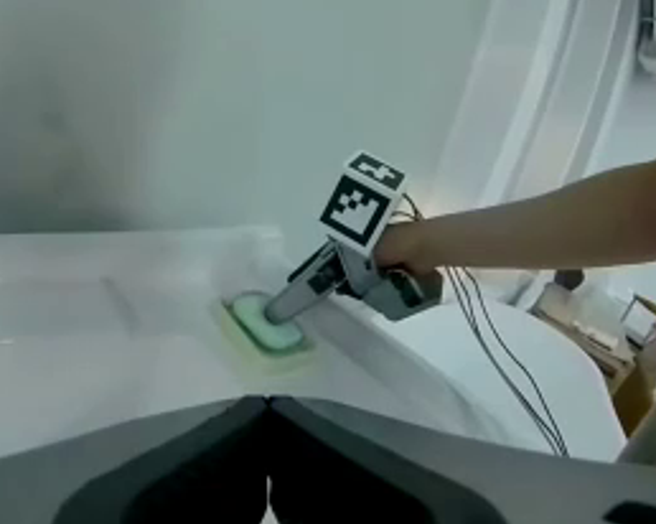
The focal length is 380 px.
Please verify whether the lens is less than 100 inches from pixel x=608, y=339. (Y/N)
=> Y.
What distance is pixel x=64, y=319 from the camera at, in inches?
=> 12
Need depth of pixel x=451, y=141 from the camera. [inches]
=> 45
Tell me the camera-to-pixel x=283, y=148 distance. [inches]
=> 27
